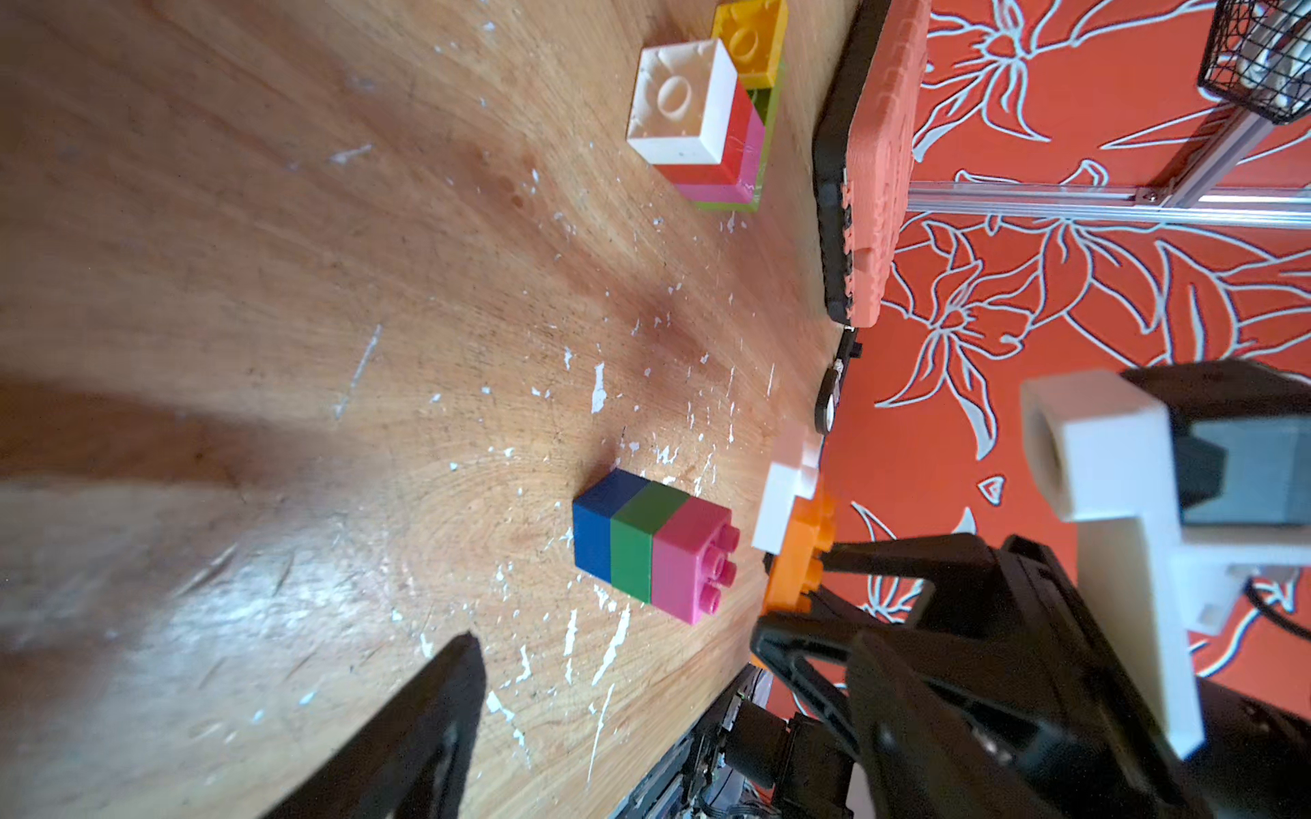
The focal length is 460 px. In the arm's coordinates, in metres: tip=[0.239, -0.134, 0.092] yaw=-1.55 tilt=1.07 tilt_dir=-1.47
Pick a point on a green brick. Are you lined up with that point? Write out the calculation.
Green brick: pixel (635, 524)
Where the gripper would land if lowered straight down: (425, 534)
Error right in the picture ≈ 0.061 m
Error up in the picture ≈ -0.027 m, after correcting for the viewing angle (in raw pixels, the point is above the landing spot)
Picture right, in the arm's axes = (cos(yaw), sin(yaw)) = (cos(-1.55), sin(-1.55)) = (0.021, -1.000)
Picture up, in the arm's axes = (-sin(yaw), cos(yaw)) = (1.000, 0.021)
Move = error right × picture right + error up × picture up = 0.061 × (0.021, -1.000) + (-0.027) × (1.000, 0.021) = (-0.026, -0.062) m
Target = tip + move = (0.239, -0.134) + (-0.026, -0.062) = (0.213, -0.196) m
Distance to move = √((-0.026)² + (-0.062)²) = 0.067 m
Lined up (within 0.02 m)? 0.067 ≥ 0.02, so no
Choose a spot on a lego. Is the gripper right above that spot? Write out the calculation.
Lego: pixel (685, 89)
Where the gripper would land if lowered straight down: (425, 534)
Error right in the picture ≈ 0.107 m
Error up in the picture ≈ 0.114 m
Picture right, in the arm's axes = (cos(yaw), sin(yaw)) = (cos(-1.55), sin(-1.55)) = (0.021, -1.000)
Picture up, in the arm's axes = (-sin(yaw), cos(yaw)) = (1.000, 0.021)
Move = error right × picture right + error up × picture up = 0.107 × (0.021, -1.000) + 0.114 × (1.000, 0.021) = (0.116, -0.105) m
Target = tip + move = (0.239, -0.134) + (0.116, -0.105) = (0.355, -0.239) m
Distance to move = √(0.116² + (-0.105)²) = 0.156 m
Lined up (within 0.02 m)? 0.156 ≥ 0.02, so no
